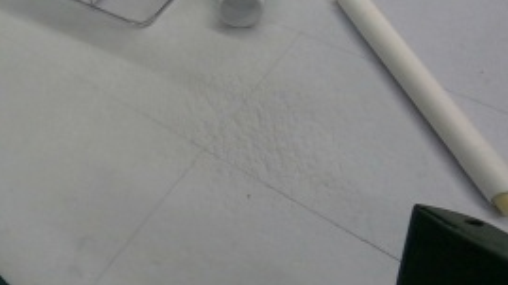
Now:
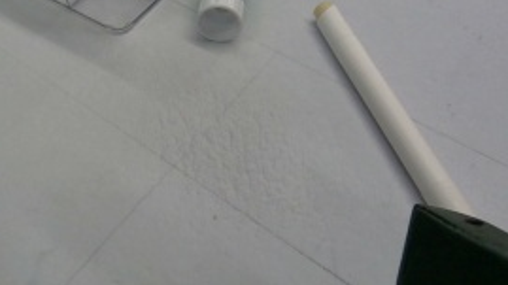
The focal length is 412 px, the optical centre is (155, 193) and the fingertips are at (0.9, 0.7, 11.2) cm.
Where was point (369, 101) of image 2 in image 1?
[397, 73]
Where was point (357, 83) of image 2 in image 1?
[384, 57]
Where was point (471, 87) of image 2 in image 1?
[503, 52]
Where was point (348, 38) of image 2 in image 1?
[372, 14]
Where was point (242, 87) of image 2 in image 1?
[267, 69]
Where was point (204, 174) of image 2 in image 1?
[235, 155]
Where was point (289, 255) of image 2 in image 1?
[326, 229]
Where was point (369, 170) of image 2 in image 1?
[402, 142]
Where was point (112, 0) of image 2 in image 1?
out of view
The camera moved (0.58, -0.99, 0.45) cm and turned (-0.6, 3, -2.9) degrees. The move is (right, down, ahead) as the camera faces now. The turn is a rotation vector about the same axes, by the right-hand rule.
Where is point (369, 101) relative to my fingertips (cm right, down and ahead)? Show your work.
Same point in image 1: (397, 73)
Lens distortion: small
With the camera's turn undone = (397, 73) rotated by (0.6, -3, 2.9) degrees = (375, 83)
Disparity in y = 83 − 101 = -18 px
Pixels from centre = 83 − 193 = -110 px
Depth = (focal length × move down − pixels from centre × move ahead) / disparity = (412 × (-0.99) − (-110) × 0.45) / (-18) = (-407.88 − (-49.5)) / (-18) = -358.38 / (-18) = 19.9 cm
Right of the camera = (x − centre x) × depth / focal length = (369 − 155) × 19.9 / 412 = 10.3 cm
Down from the camera = (y − centre y) × depth / focal length = (101 − 193) × 19.9 / 412 = -4.4 cm
Offset = (right, down, depth) − fingertips = (10.3, -4.4, 19.9) − (0.9, 0.7, 11.2) = (9.4, -5.1, 8.7) cm
If I closed now, would that point be between the fingertips? no
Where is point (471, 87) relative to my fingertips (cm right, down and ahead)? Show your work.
Same point in image 1: (503, 52)
Lens distortion: small
With the camera's turn undone = (503, 52) rotated by (0.6, -3, 2.9) degrees = (475, 70)
Disparity in y = 70 − 87 = -17 px
Pixels from centre = 70 − 193 = -123 px
Depth = (focal length × move down − pixels from centre × move ahead) / disparity = (412 × (-0.99) − (-123) × 0.45) / (-17) = (-407.88 − (-55.35)) / (-17) = -352.53 / (-17) = 20.7 cm
Right of the camera ≈ 16.0 cm
Down from the camera ≈ -5.4 cm
Offset = (right, down, depth) − fingertips = (16.0, -5.4, 20.7) − (0.9, 0.7, 11.2) = (15.1, -6.1, 9.5) cm
If I closed now, would that point be between the fingertips? no
